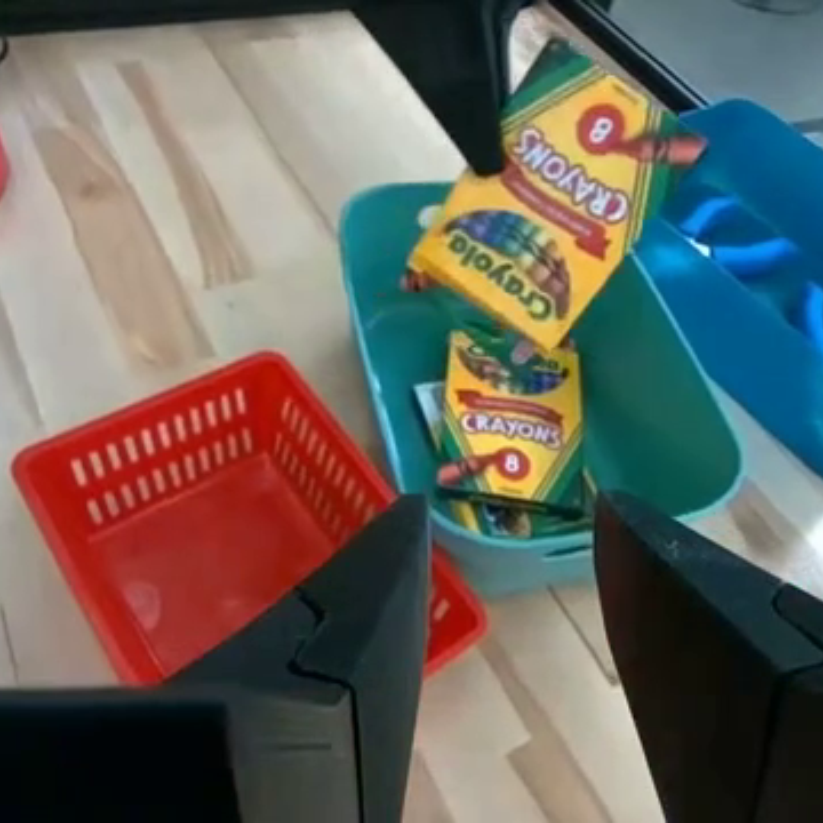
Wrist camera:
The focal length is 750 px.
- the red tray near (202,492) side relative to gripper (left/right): left
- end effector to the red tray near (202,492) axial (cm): 20.9
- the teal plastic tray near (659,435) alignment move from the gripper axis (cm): 8.9 right, then 8.6 down
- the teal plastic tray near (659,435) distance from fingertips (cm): 27.4
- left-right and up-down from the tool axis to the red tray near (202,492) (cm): 12.6 left, then 9.9 down
